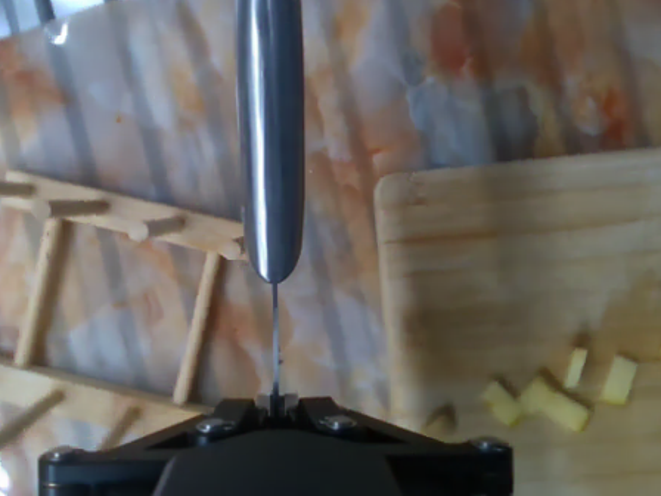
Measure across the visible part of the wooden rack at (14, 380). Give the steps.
Physical size ≈ 13.4 cm
Edges: (46, 413), (99, 191)
Apparent size = √((99 − 46)² + (413 − 191)²) = 228 px
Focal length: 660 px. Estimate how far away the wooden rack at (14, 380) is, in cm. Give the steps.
Depth = focal length × physical size / apparent size = 660 × 13.4 / 228 = 38.8 cm
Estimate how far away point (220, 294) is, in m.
0.396
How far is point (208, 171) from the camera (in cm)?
39.4
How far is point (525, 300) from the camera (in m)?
0.376
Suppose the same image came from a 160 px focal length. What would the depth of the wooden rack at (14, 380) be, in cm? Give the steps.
Depth = focal length × physical size / apparent size = 160 × 13.4 / 228 = 9.4 cm
